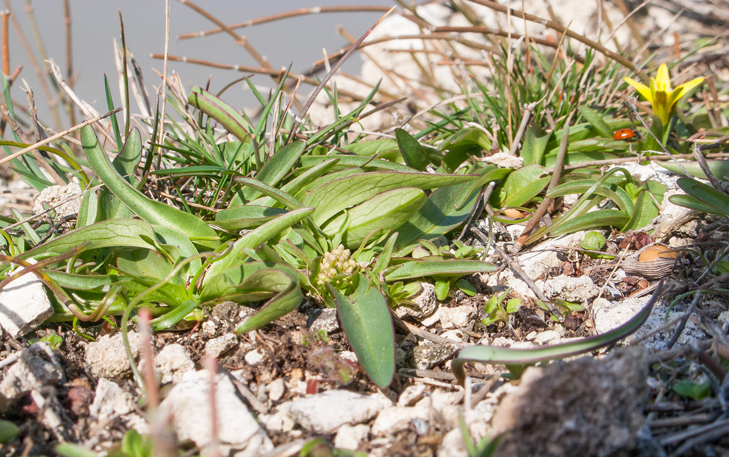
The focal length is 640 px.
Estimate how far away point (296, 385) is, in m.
0.17
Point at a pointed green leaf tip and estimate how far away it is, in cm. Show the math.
Location: (368, 329)
Endpoints: (356, 275), (387, 385)
Apparent size = sqrt((387 - 356)^2 + (385 - 275)^2) = 114 px
True size: about 3.0 cm
Distance from the camera = focal length * true size / apparent size = 640 * 3.0 / 114 = 16.8 cm
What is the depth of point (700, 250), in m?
0.20
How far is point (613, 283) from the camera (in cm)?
19.9
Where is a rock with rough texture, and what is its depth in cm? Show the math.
Location: (653, 321)
Endpoints: (592, 308), (707, 336)
Apparent size = sqrt((707 - 592)^2 + (336 - 308)^2) = 118 px
True size: about 3.3 cm
Distance from the camera = focal length * true size / apparent size = 640 * 3.3 / 118 = 17.9 cm
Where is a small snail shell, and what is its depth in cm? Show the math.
Location: (651, 262)
Endpoints: (623, 267), (678, 256)
Apparent size = sqrt((678 - 623)^2 + (267 - 256)^2) = 56 px
True size: about 1.7 cm
Distance from the camera = focal length * true size / apparent size = 640 * 1.7 / 56 = 19.4 cm
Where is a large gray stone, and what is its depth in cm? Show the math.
Location: (335, 409)
Endpoints: (290, 415), (391, 403)
Apparent size = sqrt((391 - 290)^2 + (415 - 403)^2) = 102 px
True size: about 2.4 cm
Distance from the camera = focal length * true size / apparent size = 640 * 2.4 / 102 = 15.1 cm
